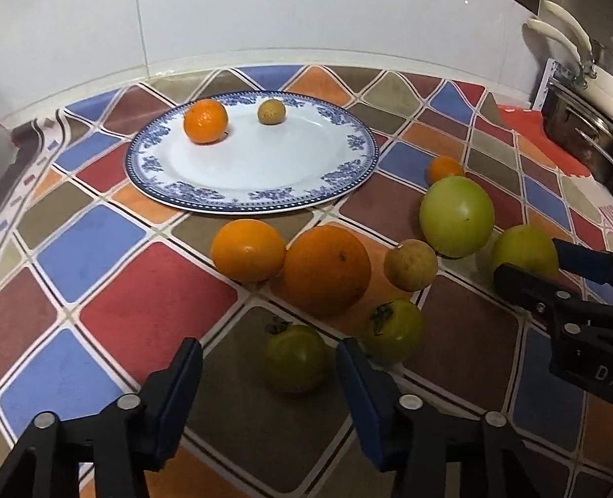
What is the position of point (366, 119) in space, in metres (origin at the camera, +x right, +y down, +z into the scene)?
(0.072, -0.147, 0.320)

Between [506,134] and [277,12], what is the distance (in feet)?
1.228

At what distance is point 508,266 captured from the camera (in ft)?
0.440

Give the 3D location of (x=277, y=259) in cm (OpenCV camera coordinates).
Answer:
(-1.4, 0.5, 14.5)

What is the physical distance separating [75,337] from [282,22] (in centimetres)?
38.6

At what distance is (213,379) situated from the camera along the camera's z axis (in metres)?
0.120

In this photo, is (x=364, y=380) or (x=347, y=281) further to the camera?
(x=347, y=281)

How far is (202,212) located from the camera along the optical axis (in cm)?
19.1

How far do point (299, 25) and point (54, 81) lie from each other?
31.8 centimetres

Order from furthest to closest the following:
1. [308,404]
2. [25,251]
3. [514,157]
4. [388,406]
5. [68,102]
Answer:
[514,157] > [68,102] > [25,251] > [308,404] > [388,406]

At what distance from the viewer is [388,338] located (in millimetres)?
119

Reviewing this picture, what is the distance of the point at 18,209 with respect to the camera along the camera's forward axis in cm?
18.5

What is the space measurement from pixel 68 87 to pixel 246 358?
1.283 ft

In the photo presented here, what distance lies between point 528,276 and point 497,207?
13.9 centimetres

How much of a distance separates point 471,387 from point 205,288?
0.149 metres

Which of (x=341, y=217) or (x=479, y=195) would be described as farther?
(x=341, y=217)

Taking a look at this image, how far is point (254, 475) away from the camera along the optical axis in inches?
3.69

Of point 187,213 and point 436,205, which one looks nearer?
point 436,205

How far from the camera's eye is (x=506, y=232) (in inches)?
6.13

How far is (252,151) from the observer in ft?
0.801

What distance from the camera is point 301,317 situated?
146 millimetres

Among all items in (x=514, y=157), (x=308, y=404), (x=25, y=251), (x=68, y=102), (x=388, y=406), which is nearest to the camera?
(x=388, y=406)

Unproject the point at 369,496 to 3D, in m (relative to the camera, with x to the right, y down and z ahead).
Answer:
(0.030, 0.099, 0.091)
